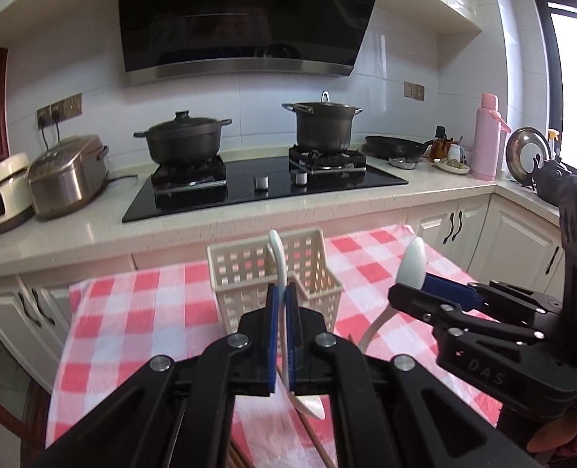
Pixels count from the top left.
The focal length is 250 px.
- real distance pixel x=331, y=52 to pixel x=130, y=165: 37.0in
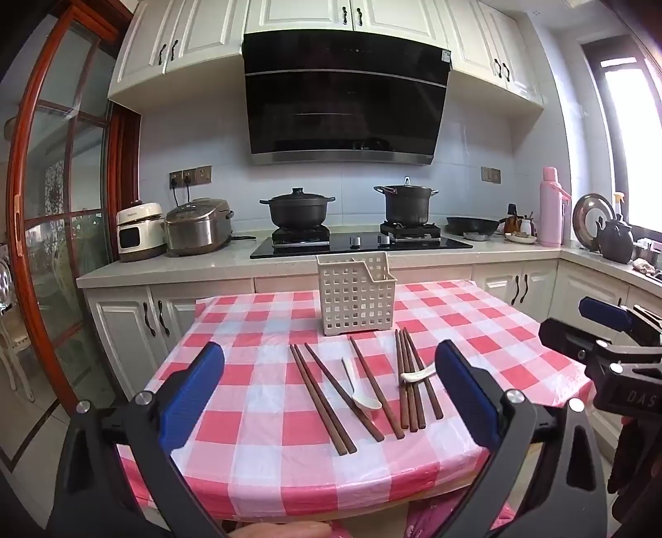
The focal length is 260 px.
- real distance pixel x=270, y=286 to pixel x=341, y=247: 11.0in
